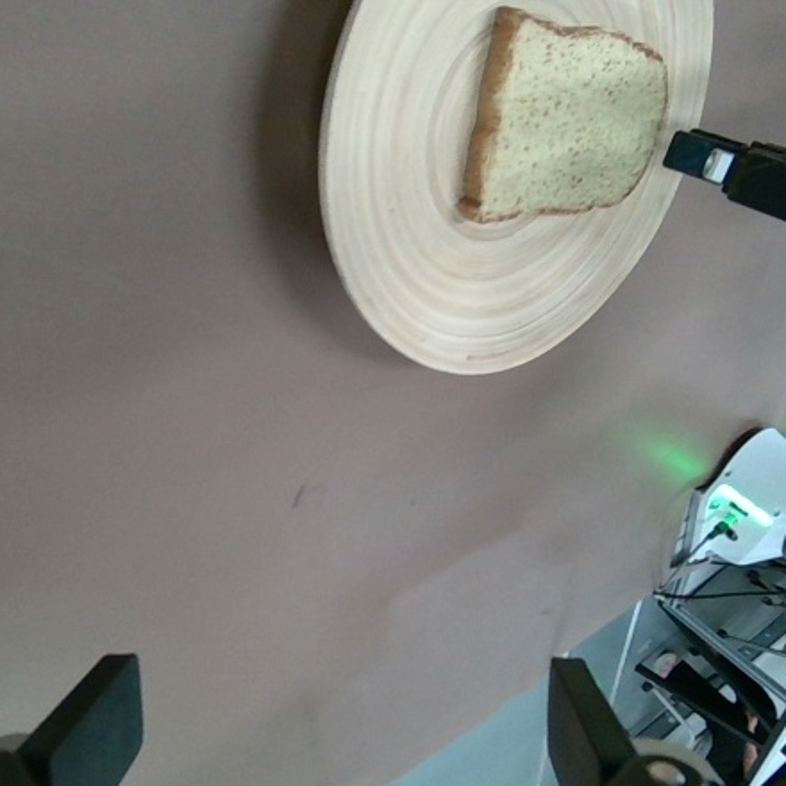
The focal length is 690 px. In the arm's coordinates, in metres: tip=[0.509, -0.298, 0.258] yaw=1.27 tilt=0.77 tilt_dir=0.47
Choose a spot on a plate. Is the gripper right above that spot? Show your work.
Plate: pixel (472, 299)
Spot straight below the gripper: (68, 313)
Offset right in the image ≈ 0.245 m
Offset up in the image ≈ -0.048 m (measured in the arm's xy plane; from this camera angle, the point appears above the landing spot)
Image right, in the arm's axes = (cos(yaw), sin(yaw)) = (cos(1.27), sin(1.27)) = (0.296, 0.955)
Image up, in the arm's axes = (-sin(yaw), cos(yaw)) = (-0.955, 0.296)
Move = offset right · image right + offset up · image up = 0.245 · (0.296, 0.955) + (-0.048) · (-0.955, 0.296) = (0.118, 0.220) m
Goal = tip + move = (0.509, -0.298) + (0.118, 0.220) = (0.627, -0.078) m
Length of the move = √(0.118² + 0.220²) = 0.250 m
Lined up (within 0.02 m)? 0.250 ≥ 0.02, so no
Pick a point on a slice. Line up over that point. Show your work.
Slice: pixel (574, 97)
Spot straight below the gripper: (68, 313)
Offset right in the image ≈ 0.305 m
Offset up in the image ≈ 0.073 m
Image right, in the arm's axes = (cos(yaw), sin(yaw)) = (cos(1.27), sin(1.27)) = (0.296, 0.955)
Image up, in the arm's axes = (-sin(yaw), cos(yaw)) = (-0.955, 0.296)
Move = offset right · image right + offset up · image up = 0.305 · (0.296, 0.955) + 0.073 · (-0.955, 0.296) = (0.021, 0.313) m
Goal = tip + move = (0.509, -0.298) + (0.021, 0.313) = (0.530, 0.015) m
Length of the move = √(0.021² + 0.313²) = 0.314 m
Already lined up (within 0.02 m)? 0.314 ≥ 0.02, so no
